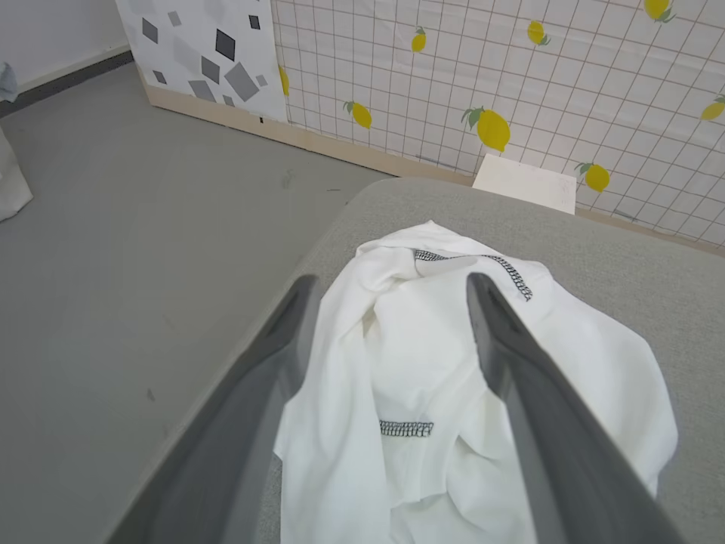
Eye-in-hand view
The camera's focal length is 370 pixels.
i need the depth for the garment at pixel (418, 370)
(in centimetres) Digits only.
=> 21.8
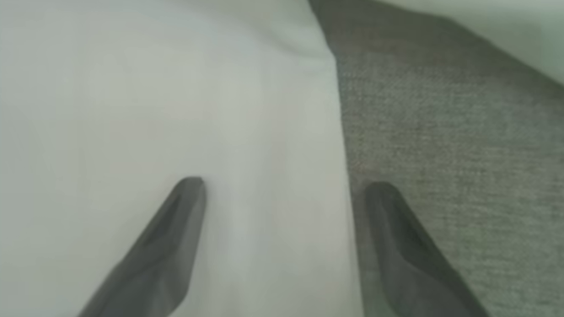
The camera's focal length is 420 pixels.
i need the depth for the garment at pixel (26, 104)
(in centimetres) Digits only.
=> 11.2
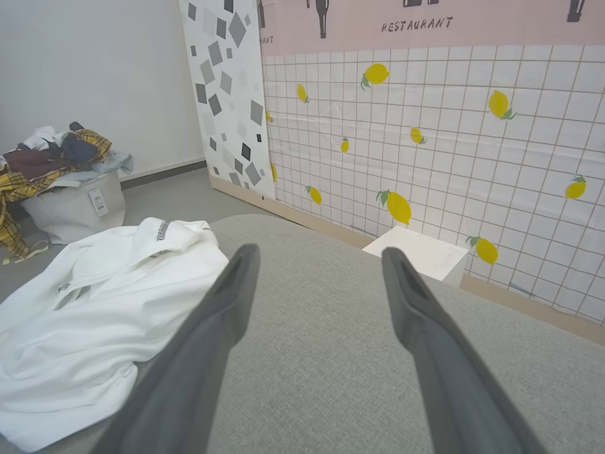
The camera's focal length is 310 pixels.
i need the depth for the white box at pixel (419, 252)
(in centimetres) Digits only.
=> 81.0
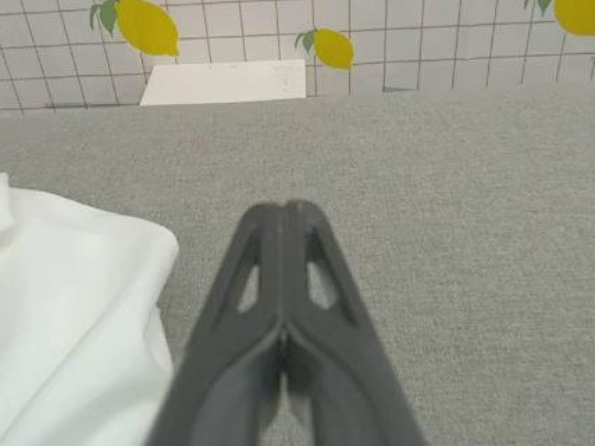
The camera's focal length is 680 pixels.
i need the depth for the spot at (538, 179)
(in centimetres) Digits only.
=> 35.8
